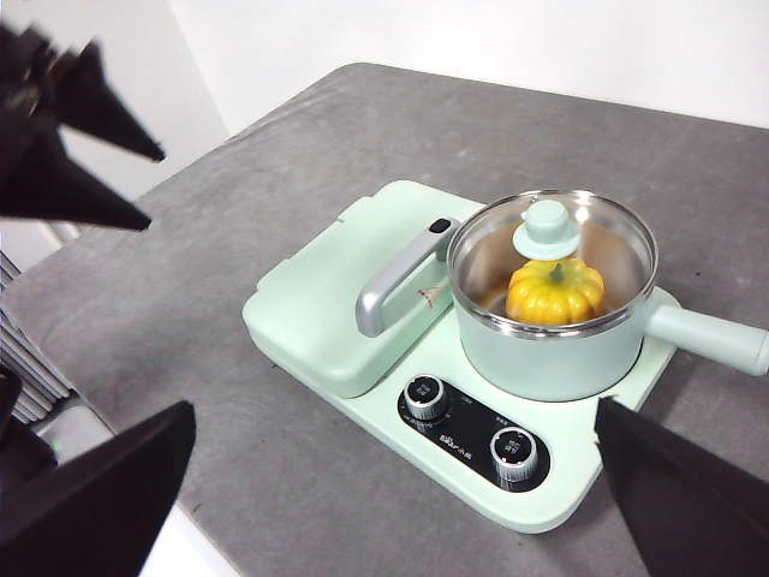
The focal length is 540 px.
Q1. How far forward of the tool tip is the yellow pumpkin, along the tool axis, in inches?
A1. 12.2

Q2. Say whether the yellow pumpkin is left of the gripper. (yes/no)
A2. no

